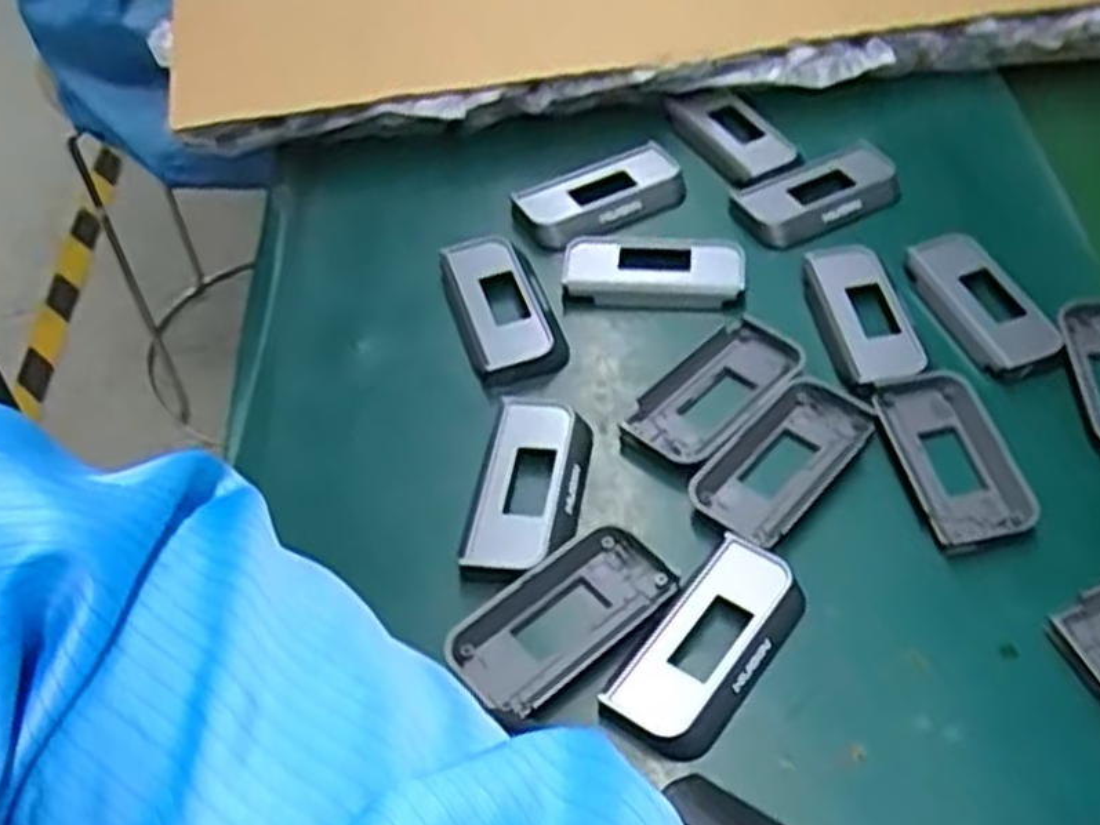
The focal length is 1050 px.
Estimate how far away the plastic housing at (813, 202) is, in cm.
46.0
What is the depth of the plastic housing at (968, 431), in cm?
37.3
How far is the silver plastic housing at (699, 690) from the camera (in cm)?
33.0
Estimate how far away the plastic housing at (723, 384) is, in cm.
39.2
